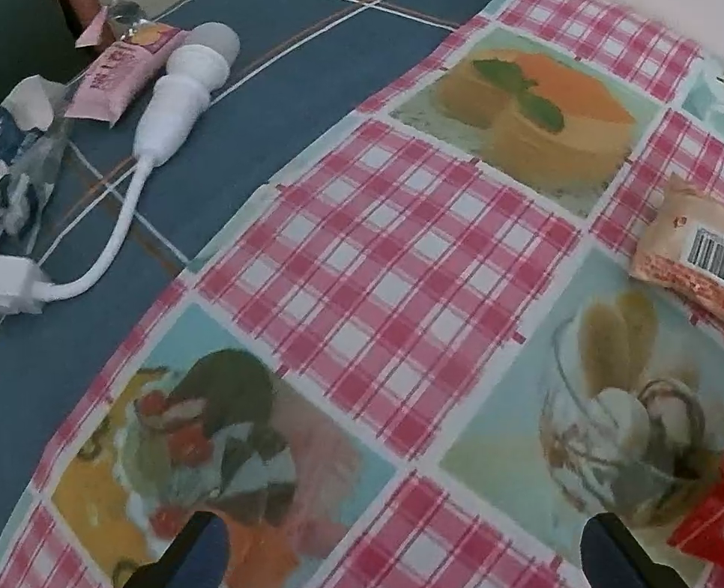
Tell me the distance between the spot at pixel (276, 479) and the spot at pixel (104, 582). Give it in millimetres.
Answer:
92
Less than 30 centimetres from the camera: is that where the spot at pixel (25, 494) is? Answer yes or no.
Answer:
Yes
